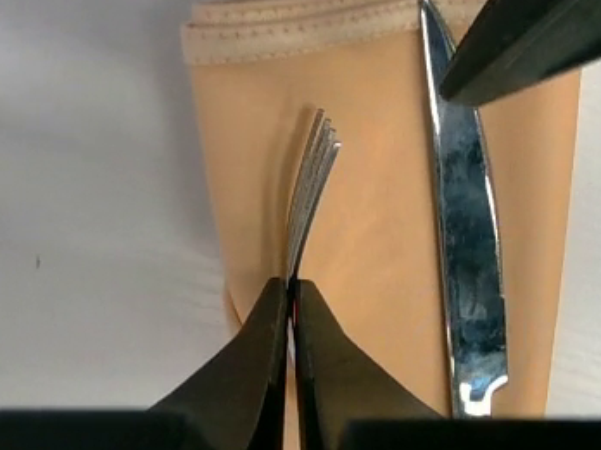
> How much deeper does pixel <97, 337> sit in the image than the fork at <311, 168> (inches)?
1.0
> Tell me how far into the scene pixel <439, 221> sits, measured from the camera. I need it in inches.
6.7
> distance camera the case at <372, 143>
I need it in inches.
6.4
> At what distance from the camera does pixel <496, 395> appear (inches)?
7.6
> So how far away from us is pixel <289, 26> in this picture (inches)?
6.1
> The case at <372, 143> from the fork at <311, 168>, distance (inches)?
0.6
